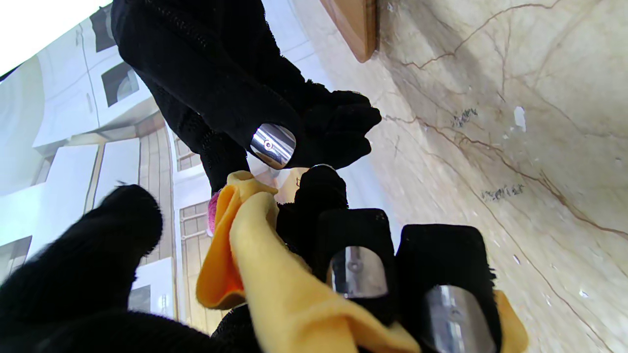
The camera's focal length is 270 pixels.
Q: From where this photo was taken, how far away is the surface at column 405, row 29?
A: 20.7 cm
Q: Compute the depth of the surface at column 13, row 228 in camera coordinates.
A: 63.1 cm
Q: Estimate the real-world distance between the surface at column 553, row 70 and the surface at column 405, row 29.
A: 12.8 cm
Q: Which has the larger distance to the camera, the surface at column 378, row 37 or the surface at column 553, row 70?
A: the surface at column 378, row 37
Q: how much behind the surface at column 258, row 111 is the surface at column 349, row 38
A: 22.0 cm
Q: What is the distance between the camera and the surface at column 538, row 185?
A: 13.5 cm
